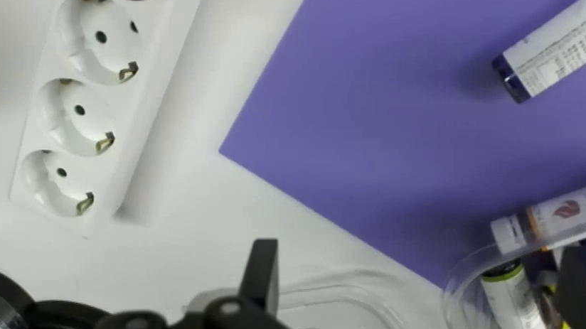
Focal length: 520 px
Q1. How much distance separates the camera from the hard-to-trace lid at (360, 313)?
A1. 325 millimetres.

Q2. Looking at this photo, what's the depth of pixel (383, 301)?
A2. 317 millimetres.

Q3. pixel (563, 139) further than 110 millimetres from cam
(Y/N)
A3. Y.

